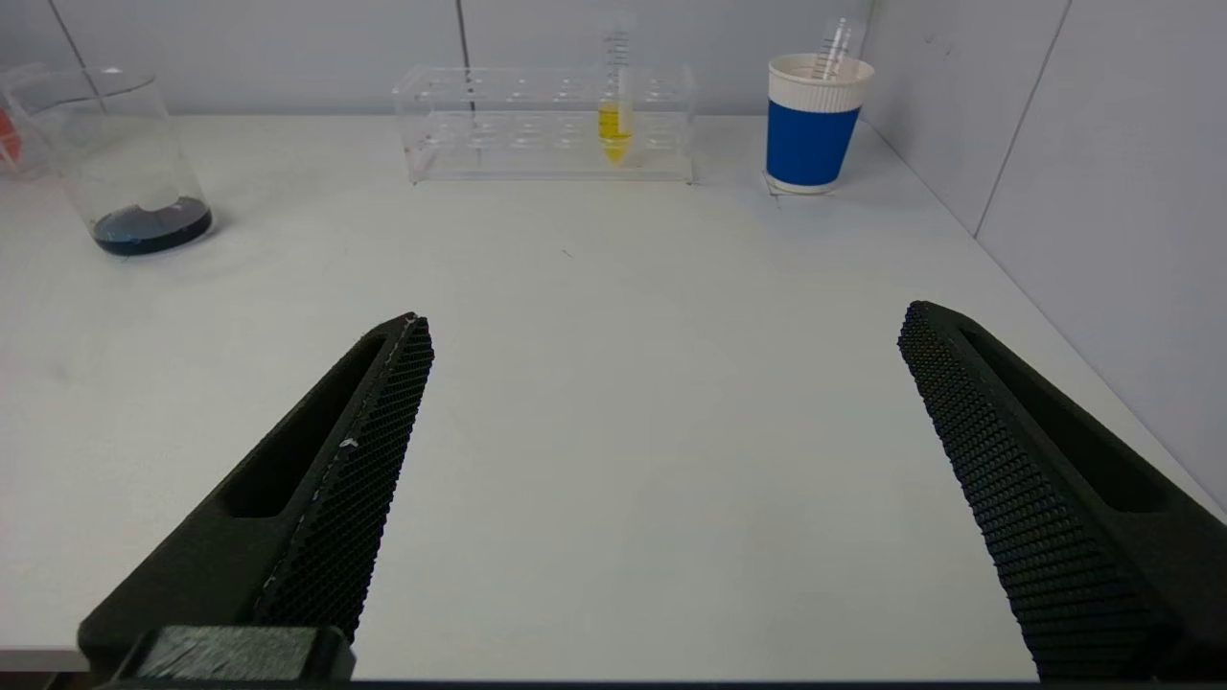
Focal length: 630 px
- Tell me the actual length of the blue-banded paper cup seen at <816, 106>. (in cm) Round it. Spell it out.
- nine centimetres
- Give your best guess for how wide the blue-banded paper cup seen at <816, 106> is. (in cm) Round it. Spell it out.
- six centimetres
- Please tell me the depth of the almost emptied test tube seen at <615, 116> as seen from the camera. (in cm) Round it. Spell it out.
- fifty centimetres
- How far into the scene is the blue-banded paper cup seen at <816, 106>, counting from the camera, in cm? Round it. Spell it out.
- forty-five centimetres
